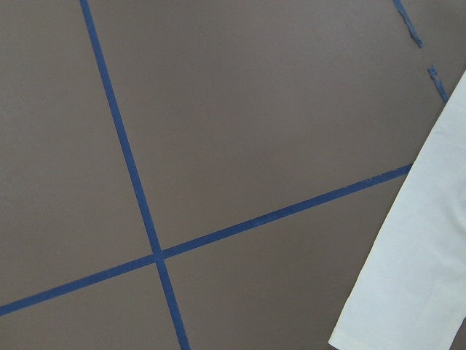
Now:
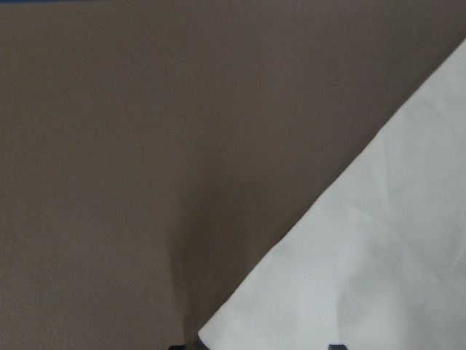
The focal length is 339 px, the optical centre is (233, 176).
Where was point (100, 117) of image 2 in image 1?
[271, 263]
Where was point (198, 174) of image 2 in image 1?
[310, 276]
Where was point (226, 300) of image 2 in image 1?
[335, 325]
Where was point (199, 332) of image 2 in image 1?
[328, 342]
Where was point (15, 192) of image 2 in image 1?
[249, 298]
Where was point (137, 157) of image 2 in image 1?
[287, 275]
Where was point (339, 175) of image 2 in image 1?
[364, 263]
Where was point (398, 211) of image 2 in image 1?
[394, 271]
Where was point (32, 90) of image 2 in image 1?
[248, 260]
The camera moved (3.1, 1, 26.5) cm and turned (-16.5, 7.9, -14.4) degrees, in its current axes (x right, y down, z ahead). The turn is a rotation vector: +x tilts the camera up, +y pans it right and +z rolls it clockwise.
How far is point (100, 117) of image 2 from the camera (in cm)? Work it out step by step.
In image 1: (271, 263)
Lens distortion: small
With the camera's turn undone = (271, 263) rotated by (16.5, -7.9, 14.4) degrees = (214, 165)
Parallax in x = 214 - 100 = 114 px
Pixels from centre = 214 - 233 = -19 px
Depth = (focal length * move right - pixels from centre * move ahead) / parallax = (339 * 3.1 - (-19) * 26.5) / 114 = (1050.9 - (-503.5)) / 114 = 1554.4 / 114 = 13.6 cm
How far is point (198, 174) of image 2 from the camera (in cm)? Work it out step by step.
In image 1: (310, 276)
Lens distortion: small
With the camera's turn undone = (310, 276) rotated by (16.5, -7.9, 14.4) degrees = (246, 185)
Parallax in x = 246 - 198 = 48 px
Pixels from centre = 246 - 233 = 13 px
Depth = (focal length * move right - pixels from centre * move ahead) / parallax = (339 * 3.1 - 13 * 26.5) / 48 = (1050.9 - 344.5) / 48 = 706.4 / 48 = 14.7 cm
